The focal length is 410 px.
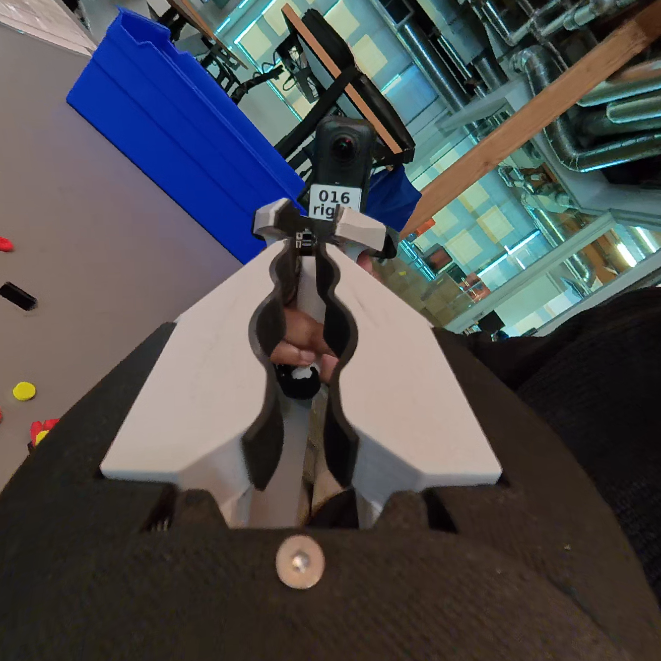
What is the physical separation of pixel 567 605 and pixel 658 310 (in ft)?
1.183

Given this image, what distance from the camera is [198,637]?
4.7 cm

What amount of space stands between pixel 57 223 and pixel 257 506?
0.730ft

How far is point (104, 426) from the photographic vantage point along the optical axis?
0.234 feet

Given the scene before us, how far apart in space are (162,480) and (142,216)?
34.4cm

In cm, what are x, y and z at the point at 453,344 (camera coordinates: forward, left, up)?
(9.2, -2.7, -0.2)

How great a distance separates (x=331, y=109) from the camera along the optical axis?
1.584 m

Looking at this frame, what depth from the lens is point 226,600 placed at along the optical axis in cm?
5.0

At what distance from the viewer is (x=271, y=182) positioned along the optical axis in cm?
41.8

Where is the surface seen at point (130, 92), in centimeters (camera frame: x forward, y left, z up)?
(35.4, 19.3, 23.1)

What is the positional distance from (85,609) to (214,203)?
17.00 inches

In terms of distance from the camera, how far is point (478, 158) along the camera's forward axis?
2618mm

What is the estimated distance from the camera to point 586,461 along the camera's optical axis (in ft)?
0.889

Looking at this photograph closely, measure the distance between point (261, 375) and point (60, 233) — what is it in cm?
24.4

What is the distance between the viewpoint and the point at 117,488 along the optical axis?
0.208 feet

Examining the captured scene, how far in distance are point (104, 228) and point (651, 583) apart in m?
0.379

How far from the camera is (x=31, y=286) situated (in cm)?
20.6

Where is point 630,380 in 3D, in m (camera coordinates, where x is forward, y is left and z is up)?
(0.295, -0.202, -0.029)
